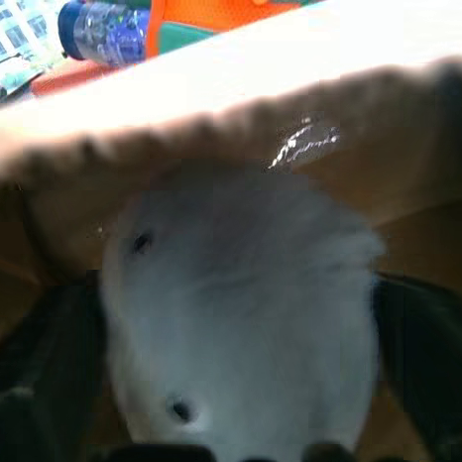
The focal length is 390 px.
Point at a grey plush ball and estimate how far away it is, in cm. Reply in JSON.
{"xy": [244, 308], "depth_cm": 8.1}
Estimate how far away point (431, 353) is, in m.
0.074
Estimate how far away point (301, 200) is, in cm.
8.7
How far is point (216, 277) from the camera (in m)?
0.082
